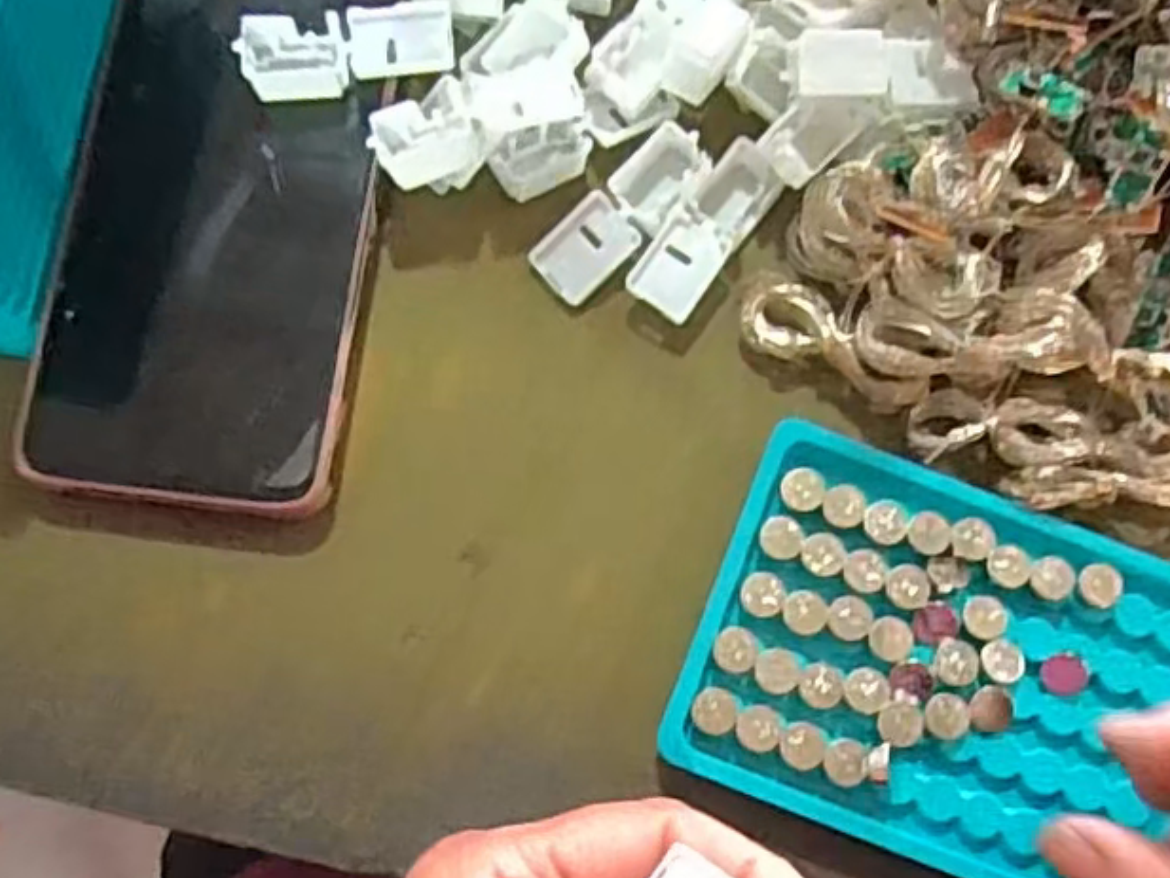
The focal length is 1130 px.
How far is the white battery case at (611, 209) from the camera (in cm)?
31.2
